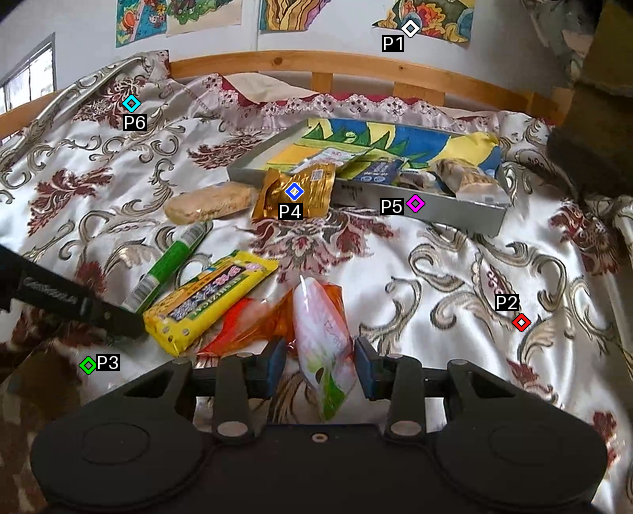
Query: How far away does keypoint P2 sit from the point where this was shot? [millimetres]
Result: 210 millimetres
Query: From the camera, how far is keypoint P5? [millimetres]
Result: 286 millimetres
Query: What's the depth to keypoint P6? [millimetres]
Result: 462 millimetres
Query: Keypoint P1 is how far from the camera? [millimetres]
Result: 494 millimetres
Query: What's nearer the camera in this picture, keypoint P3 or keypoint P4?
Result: Keypoint P3
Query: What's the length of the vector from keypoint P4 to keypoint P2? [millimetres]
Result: 259 millimetres
